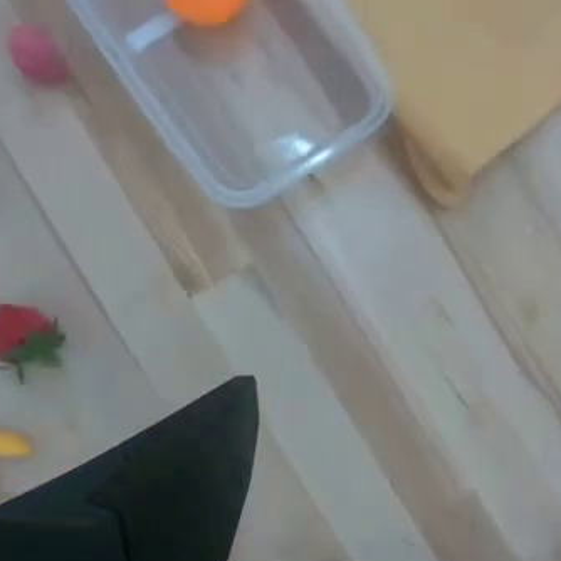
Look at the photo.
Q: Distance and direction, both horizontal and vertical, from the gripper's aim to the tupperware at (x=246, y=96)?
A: 85 millimeters to the left and 56 millimeters up
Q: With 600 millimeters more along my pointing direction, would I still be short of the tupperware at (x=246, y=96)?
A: No
